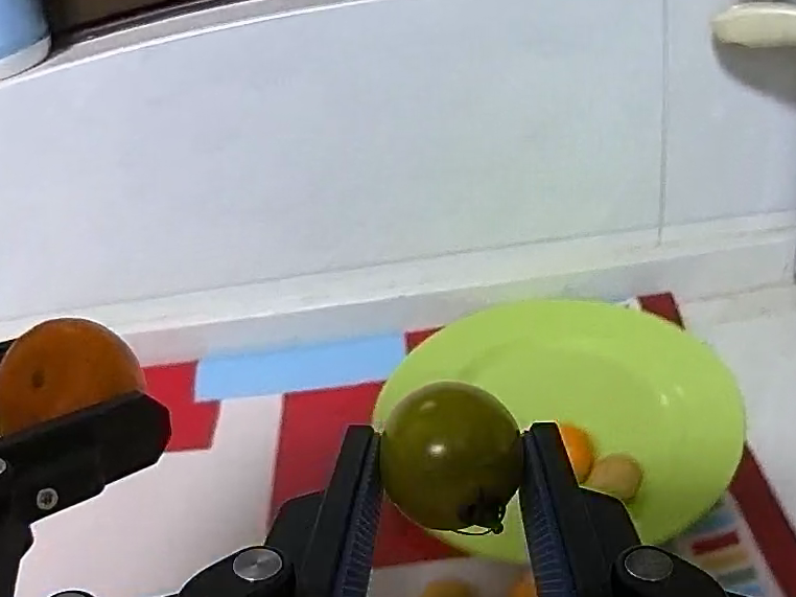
Input: If the brownish-green fruit located at [449, 462] is the reference, is the green plate located at [647, 387] closer to the camera or farther away?
Output: Farther
Input: Is the brownish-green fruit located at [449, 462] narrow enough for the fingers, given they open to 1 cm? True or false?
Output: False
Input: Which horizontal direction in the frame leads the brownish-green fruit located at [449, 462] to the green plate located at [647, 387]?
Output: Right
